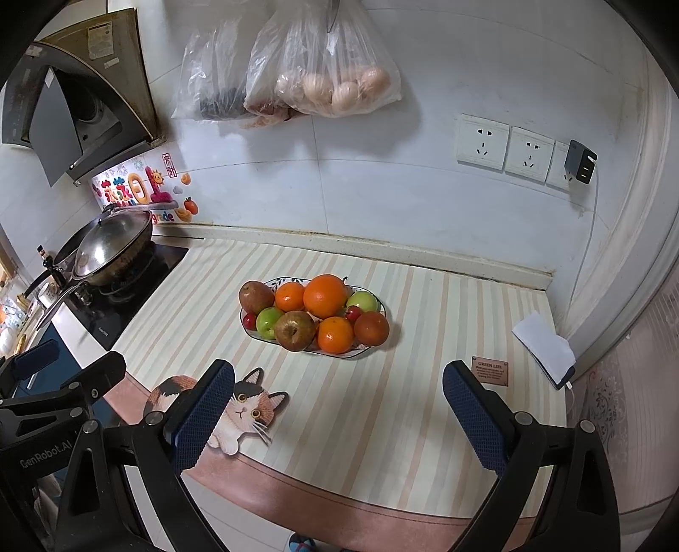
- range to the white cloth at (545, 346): 14.6 inches.
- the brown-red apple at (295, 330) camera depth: 15.2 inches.
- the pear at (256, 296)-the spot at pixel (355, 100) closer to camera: The spot at pixel (355, 100).
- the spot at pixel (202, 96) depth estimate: 11.6 inches.
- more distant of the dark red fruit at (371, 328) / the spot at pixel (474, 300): The spot at pixel (474, 300).
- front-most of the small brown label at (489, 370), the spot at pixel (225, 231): The small brown label at (489, 370).
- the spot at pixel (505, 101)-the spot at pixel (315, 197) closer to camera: The spot at pixel (505, 101).
